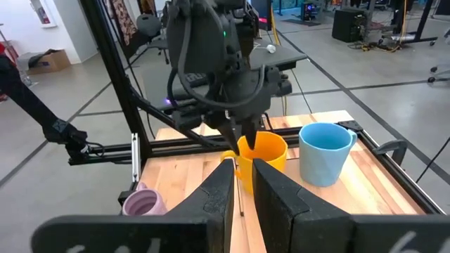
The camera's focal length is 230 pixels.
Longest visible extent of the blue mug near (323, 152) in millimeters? 121
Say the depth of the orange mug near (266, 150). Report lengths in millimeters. 443
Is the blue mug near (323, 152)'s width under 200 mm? yes
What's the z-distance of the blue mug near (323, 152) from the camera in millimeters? 378
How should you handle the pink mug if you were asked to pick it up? Grip it gently and steadily, avoiding knocks
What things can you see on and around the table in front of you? Three mugs, a robot arm, a wooden tabletop, a black frame
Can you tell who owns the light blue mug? No, I can't tell who owns it just from looking at it.
